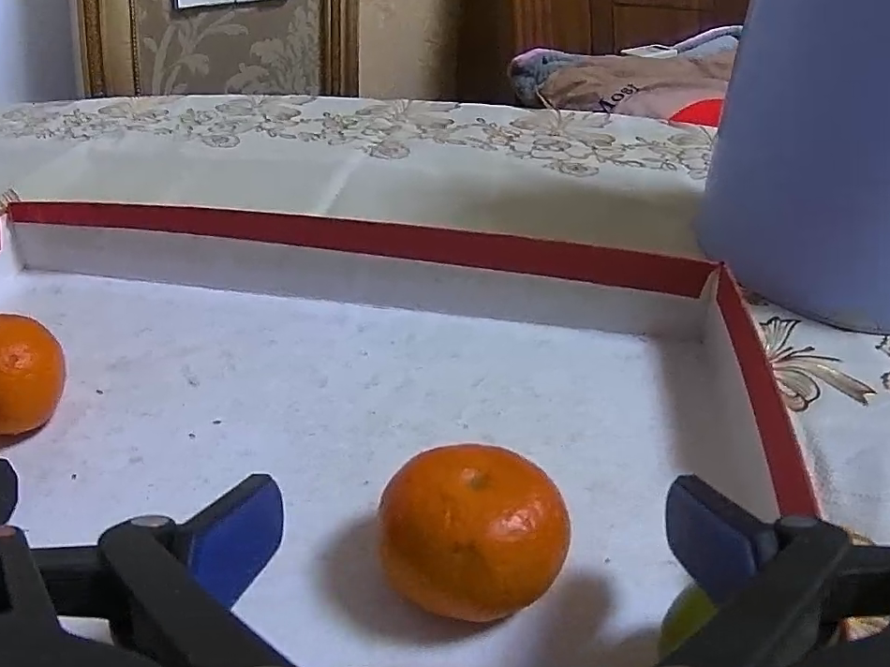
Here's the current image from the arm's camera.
1. Would pushing the matte blue kettle to the right, as seen from the camera, move it toward the tangerine @ (475, 526)?
no
2. A tight bounding box around the tangerine @ (475, 526) must grow to also include the matte blue kettle. Which side edge has to be pushed outward, the left or right one?
right
3. If x were measured rightward from the left edge, which of the green fruit @ (689, 611) and the image centre would have the higher x, the object or the centre?
the object
